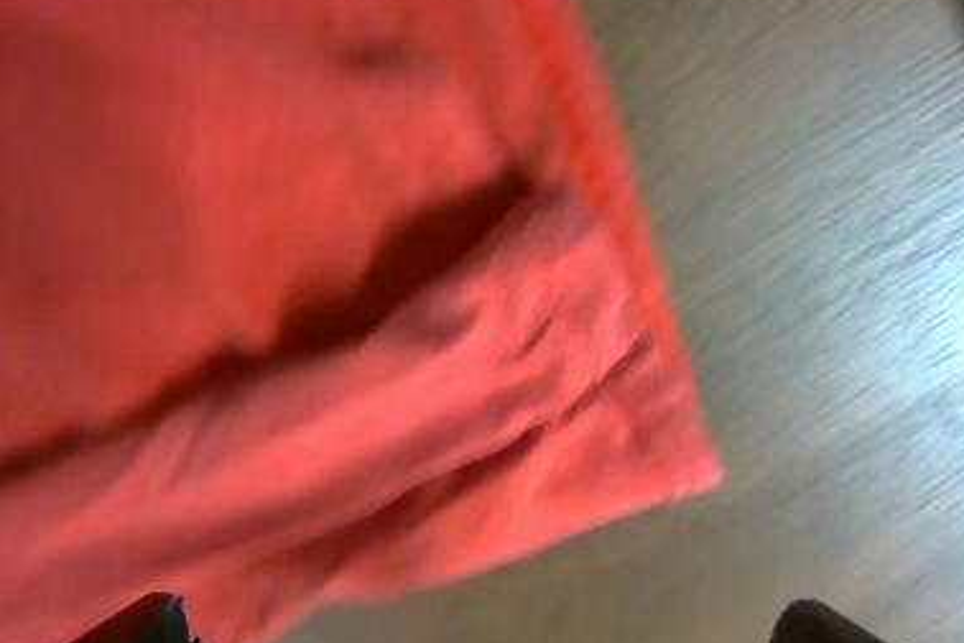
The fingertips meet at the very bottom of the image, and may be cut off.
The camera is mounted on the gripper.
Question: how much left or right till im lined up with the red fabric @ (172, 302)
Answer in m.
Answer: Just about 0.083 m left.

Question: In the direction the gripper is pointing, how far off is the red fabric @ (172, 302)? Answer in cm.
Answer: About 13.1 cm.

